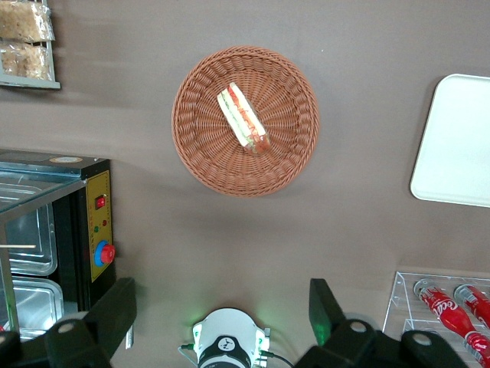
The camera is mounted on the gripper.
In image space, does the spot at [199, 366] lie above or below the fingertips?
below
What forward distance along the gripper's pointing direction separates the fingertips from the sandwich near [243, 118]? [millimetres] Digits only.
400
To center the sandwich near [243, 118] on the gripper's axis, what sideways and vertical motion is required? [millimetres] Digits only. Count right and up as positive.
7, 114
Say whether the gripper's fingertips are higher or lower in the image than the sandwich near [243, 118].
lower
